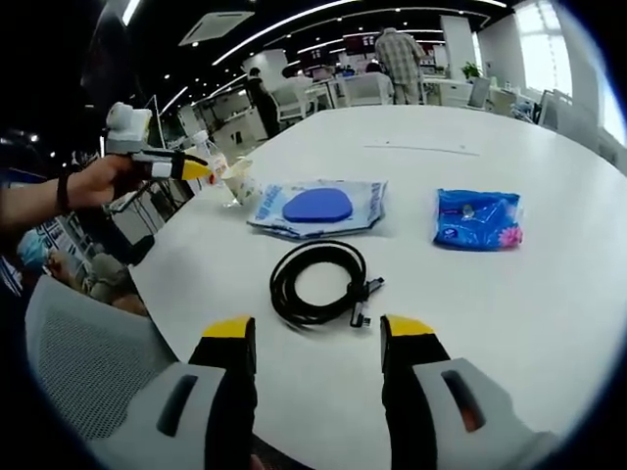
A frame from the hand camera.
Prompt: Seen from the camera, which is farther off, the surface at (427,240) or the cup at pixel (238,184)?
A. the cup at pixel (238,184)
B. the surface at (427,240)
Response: A

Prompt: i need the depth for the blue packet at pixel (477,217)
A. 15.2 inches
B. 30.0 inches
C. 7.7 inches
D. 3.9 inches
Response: C

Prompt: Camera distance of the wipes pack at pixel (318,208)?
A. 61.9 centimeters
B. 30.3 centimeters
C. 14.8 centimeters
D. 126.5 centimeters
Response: B

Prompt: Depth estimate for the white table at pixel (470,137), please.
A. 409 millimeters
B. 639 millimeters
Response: A

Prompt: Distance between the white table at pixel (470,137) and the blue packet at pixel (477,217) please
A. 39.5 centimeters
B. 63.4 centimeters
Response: A

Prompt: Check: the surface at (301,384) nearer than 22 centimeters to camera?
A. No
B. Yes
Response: B

